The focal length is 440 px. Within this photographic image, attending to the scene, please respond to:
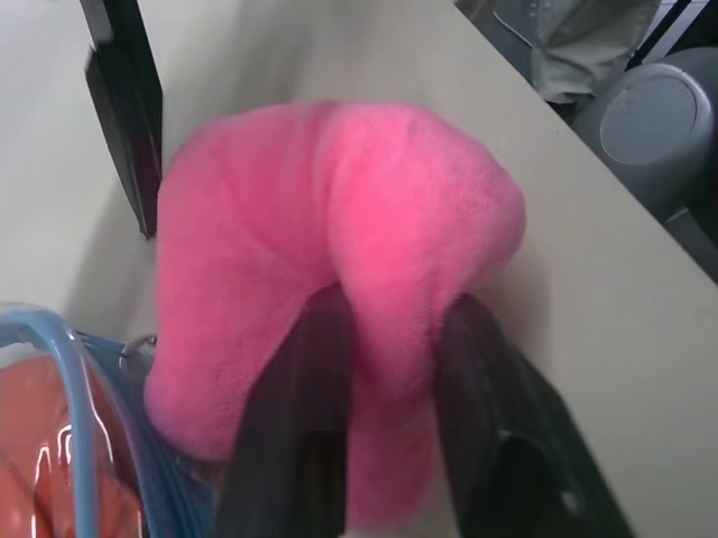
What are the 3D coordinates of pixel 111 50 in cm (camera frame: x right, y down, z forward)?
(-6.9, -6.1, 12.1)

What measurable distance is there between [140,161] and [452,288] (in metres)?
0.107

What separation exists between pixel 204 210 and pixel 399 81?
111mm

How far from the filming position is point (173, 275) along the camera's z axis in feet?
0.332

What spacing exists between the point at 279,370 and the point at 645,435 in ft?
0.310

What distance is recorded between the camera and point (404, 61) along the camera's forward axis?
0.598ft

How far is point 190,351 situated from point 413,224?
56 millimetres

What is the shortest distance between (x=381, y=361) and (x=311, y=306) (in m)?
0.016

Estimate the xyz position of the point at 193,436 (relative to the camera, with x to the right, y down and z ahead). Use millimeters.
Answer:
(-36, 36, 95)

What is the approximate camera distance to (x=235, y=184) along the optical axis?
0.337 ft

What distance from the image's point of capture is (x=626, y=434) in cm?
10.7

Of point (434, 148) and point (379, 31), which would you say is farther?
point (379, 31)

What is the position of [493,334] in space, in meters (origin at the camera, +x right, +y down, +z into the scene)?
(0.022, 0.010, 0.071)

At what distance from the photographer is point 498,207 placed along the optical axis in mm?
82

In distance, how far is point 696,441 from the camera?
0.342 ft

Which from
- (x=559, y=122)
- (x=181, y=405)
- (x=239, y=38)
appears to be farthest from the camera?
(x=239, y=38)

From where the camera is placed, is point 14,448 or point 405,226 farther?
point 14,448

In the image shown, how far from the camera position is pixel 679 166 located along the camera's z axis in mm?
287

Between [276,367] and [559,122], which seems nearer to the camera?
[276,367]

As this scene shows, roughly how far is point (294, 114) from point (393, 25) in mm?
120

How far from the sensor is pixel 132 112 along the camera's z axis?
126 mm

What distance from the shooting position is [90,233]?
18.1cm

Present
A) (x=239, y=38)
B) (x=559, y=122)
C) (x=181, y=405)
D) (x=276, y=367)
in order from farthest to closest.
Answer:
(x=239, y=38) → (x=559, y=122) → (x=181, y=405) → (x=276, y=367)
